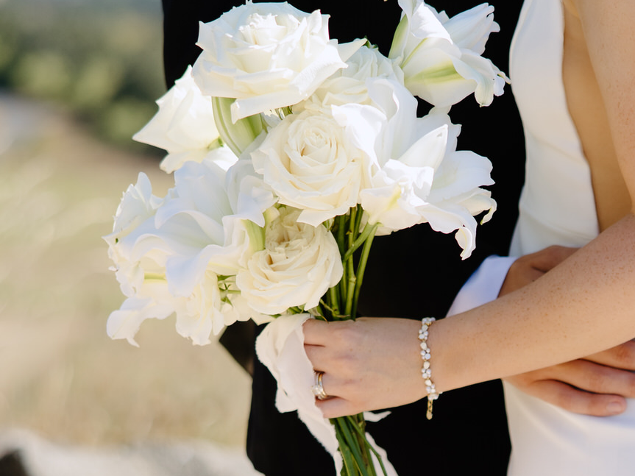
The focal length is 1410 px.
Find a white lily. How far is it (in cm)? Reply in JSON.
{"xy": [441, 47], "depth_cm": 96.6}
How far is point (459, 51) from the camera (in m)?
0.97
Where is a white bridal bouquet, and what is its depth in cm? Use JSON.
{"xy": [304, 196], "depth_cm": 91.0}
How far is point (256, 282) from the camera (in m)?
0.94
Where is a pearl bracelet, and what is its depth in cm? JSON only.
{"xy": [427, 364], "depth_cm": 105.5}
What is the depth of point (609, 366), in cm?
107.9
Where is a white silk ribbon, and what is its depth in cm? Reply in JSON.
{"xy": [304, 402], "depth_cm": 105.0}
